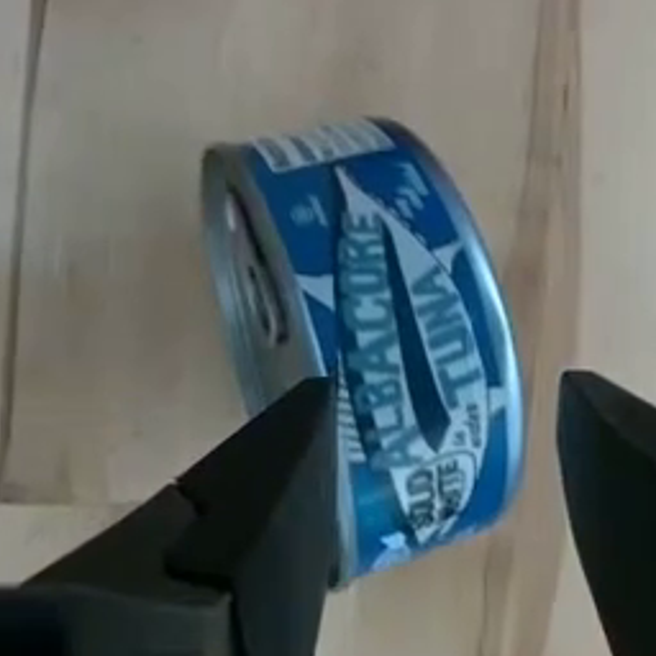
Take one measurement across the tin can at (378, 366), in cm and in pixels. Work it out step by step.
Actual span ≈ 7.0 cm
Edge pixels: (306, 132), (434, 546)
Span in pixels = sqrt((434 - 306)^2 + (546 - 132)^2) = 433 px
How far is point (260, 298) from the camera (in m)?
0.138
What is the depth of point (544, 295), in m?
0.225
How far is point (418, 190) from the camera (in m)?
0.128
